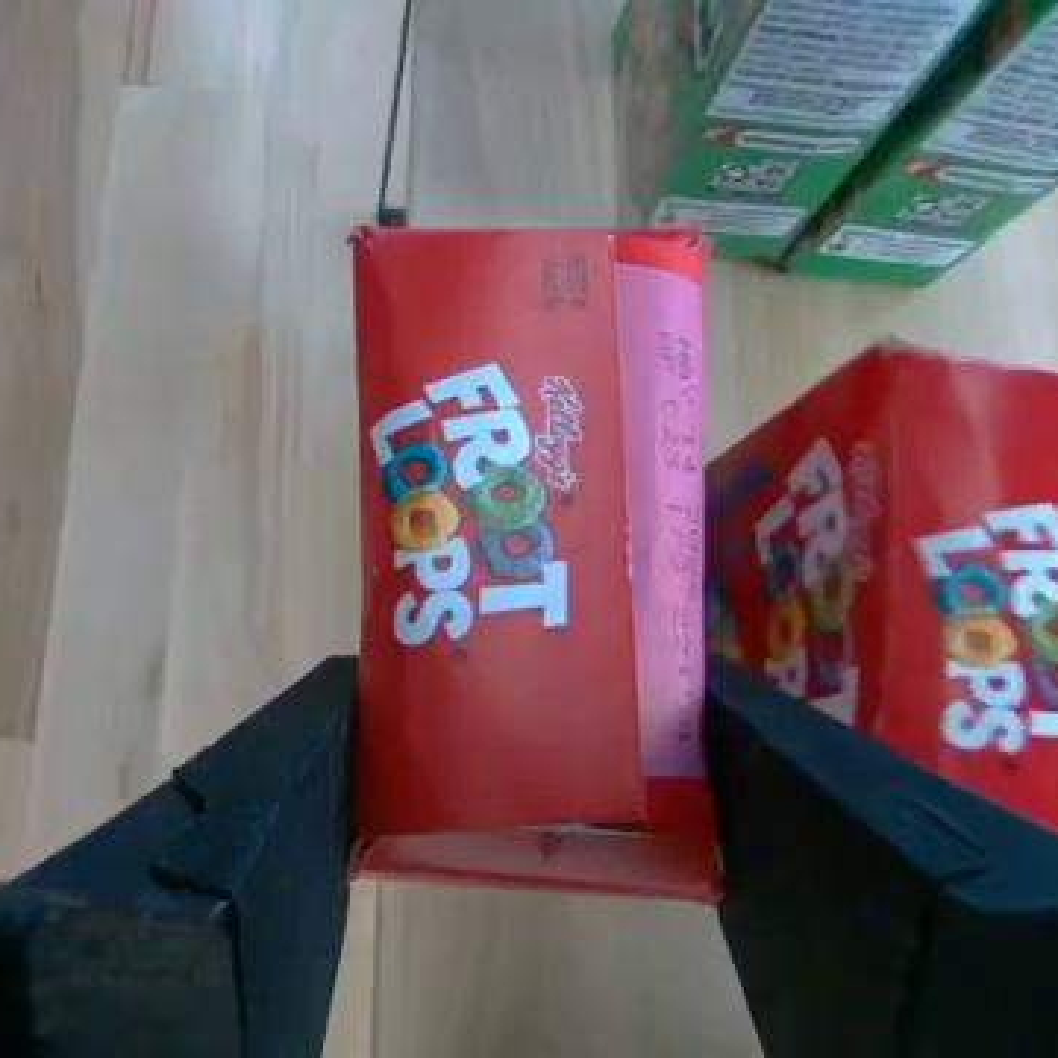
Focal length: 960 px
The width across the printed cardboard red box near (x=527, y=327) works out to 3 centimetres.
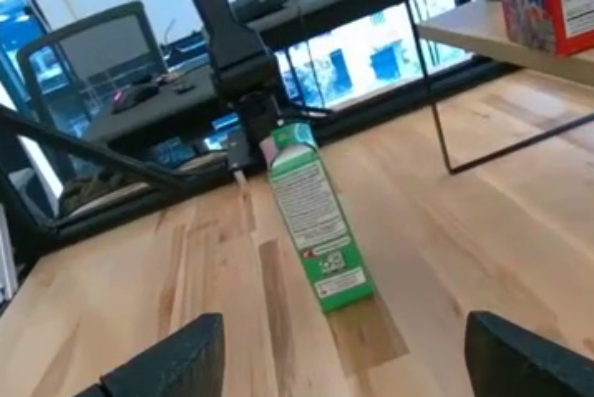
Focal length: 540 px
The width across the green box near (x=311, y=208) works out to 4 centimetres.
